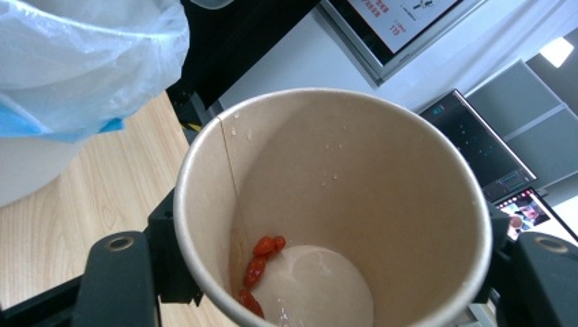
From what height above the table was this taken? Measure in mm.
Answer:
337
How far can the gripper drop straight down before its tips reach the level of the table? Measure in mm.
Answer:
296
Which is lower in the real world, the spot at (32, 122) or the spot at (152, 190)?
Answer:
spot at (152, 190)
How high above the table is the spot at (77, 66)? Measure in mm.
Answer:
221
